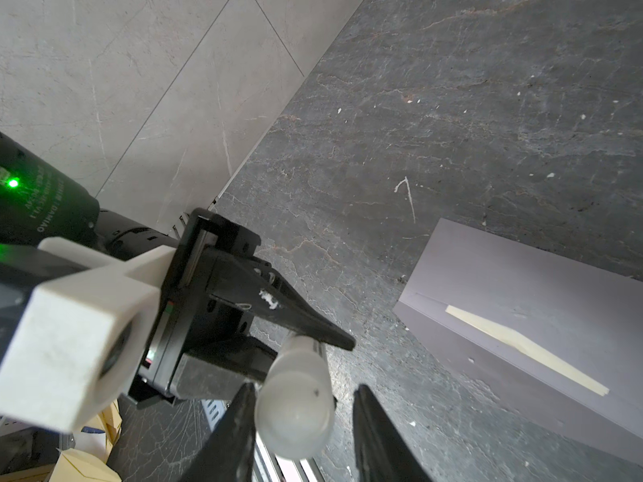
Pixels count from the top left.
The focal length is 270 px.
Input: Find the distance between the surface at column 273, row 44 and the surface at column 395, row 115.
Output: ~35.0 centimetres
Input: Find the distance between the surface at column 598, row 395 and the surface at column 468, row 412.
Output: ~9.9 centimetres
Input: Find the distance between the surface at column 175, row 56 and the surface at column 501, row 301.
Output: ~64.2 centimetres
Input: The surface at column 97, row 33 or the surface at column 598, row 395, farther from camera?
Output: the surface at column 97, row 33
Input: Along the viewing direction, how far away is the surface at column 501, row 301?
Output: ~29.2 centimetres
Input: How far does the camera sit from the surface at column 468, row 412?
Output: ~27.5 centimetres
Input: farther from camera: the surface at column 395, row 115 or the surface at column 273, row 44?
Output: the surface at column 273, row 44
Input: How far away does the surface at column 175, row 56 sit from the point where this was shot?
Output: ~50.0 centimetres
